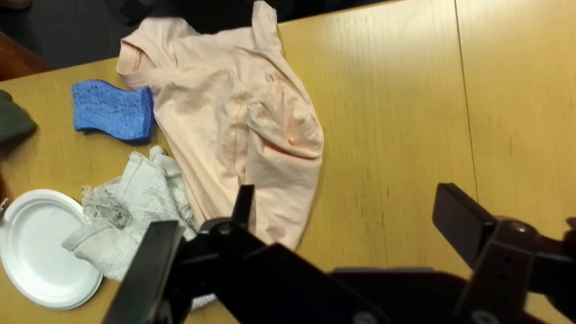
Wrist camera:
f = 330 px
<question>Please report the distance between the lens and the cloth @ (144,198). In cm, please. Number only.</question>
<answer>38.8</answer>
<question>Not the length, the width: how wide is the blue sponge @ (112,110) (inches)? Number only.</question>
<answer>2.4</answer>
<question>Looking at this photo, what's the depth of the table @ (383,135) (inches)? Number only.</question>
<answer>15.5</answer>
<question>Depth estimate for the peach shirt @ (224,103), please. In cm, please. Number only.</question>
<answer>41.2</answer>
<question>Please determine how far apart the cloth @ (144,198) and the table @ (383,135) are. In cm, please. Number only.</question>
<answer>29.2</answer>
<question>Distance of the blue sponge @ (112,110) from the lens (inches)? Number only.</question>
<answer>16.7</answer>
